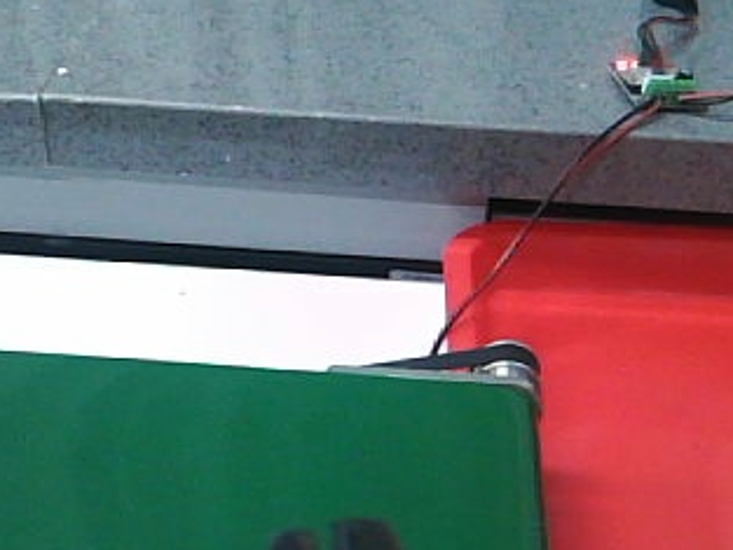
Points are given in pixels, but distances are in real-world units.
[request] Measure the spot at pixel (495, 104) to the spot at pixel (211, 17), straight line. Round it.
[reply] roughly 17 centimetres
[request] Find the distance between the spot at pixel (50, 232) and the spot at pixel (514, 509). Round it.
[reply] roughly 33 centimetres
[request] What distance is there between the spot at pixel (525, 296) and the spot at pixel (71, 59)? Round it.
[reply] roughly 26 centimetres
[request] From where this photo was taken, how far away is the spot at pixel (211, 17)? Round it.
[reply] roughly 63 centimetres
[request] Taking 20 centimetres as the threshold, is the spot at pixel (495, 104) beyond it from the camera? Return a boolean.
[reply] true
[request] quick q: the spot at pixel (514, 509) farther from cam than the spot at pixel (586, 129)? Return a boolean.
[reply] false
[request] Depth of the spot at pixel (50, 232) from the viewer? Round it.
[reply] roughly 61 centimetres
